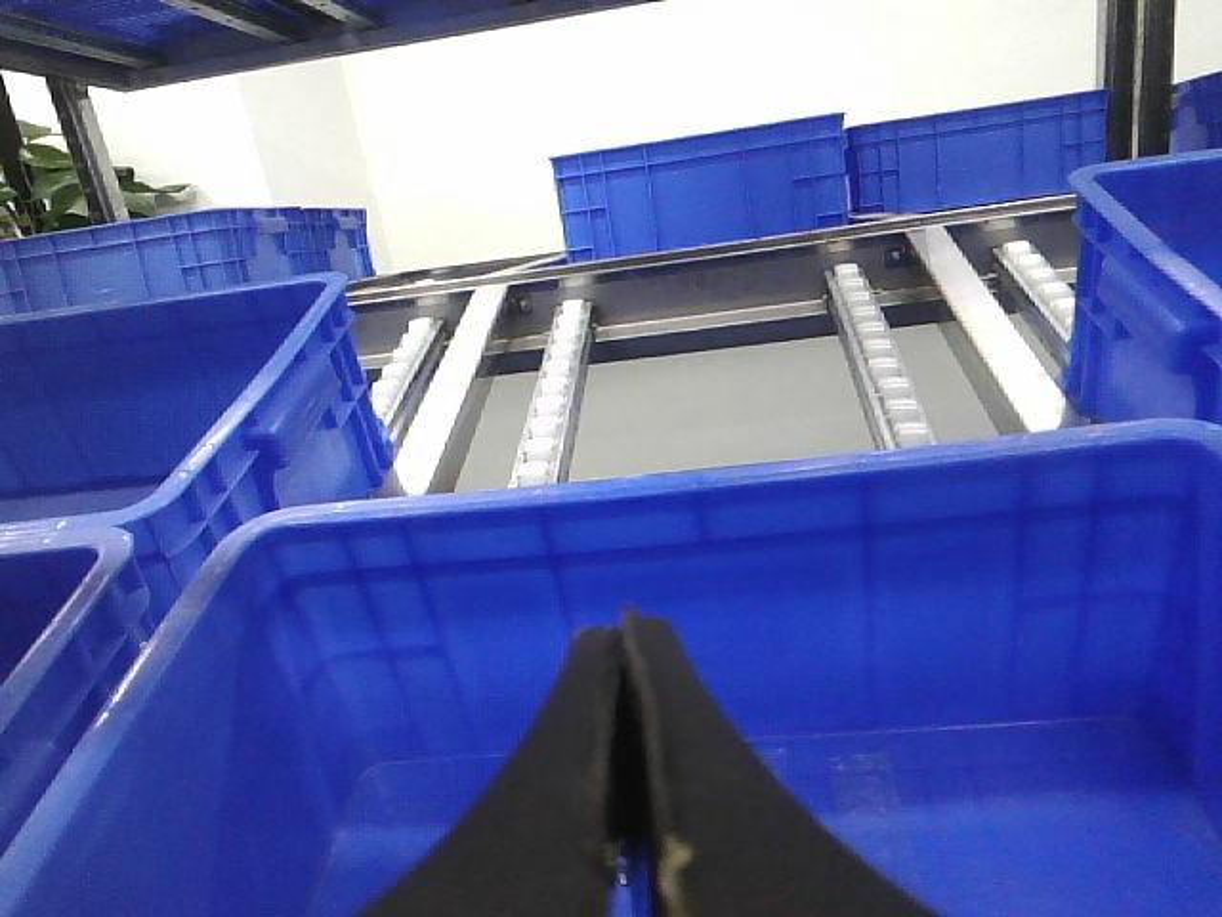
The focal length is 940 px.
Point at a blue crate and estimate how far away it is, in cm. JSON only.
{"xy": [770, 180], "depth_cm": 139.2}
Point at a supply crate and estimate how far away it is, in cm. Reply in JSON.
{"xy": [167, 421], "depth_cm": 79.3}
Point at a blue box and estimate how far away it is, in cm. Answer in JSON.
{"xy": [1012, 151], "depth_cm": 164.7}
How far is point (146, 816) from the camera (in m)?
0.336
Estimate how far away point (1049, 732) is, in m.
0.457
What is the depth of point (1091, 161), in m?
1.621
